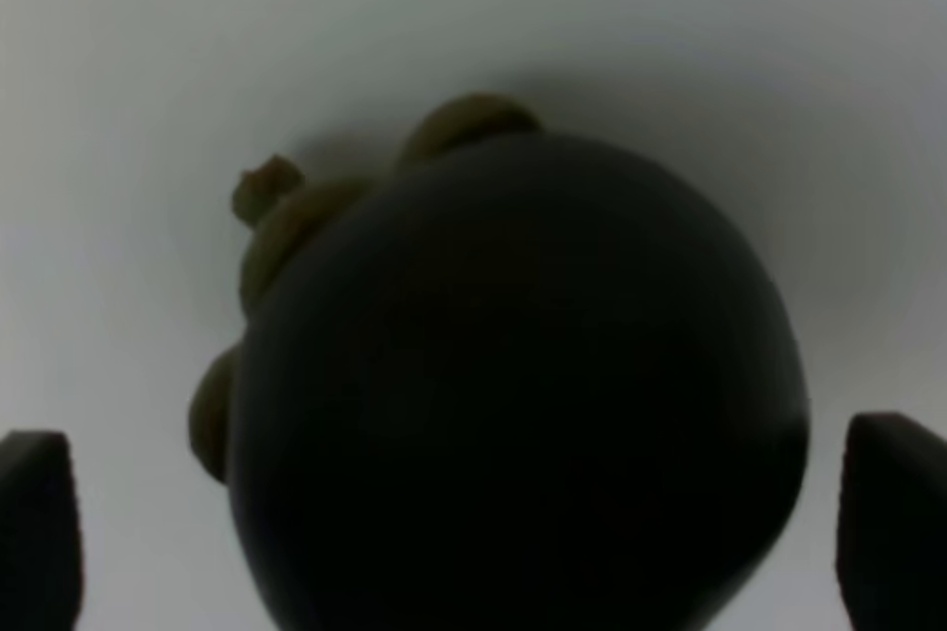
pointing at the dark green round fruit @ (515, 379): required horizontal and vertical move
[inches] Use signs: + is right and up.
(0.2, 0.6)

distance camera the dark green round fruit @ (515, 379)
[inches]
4.3

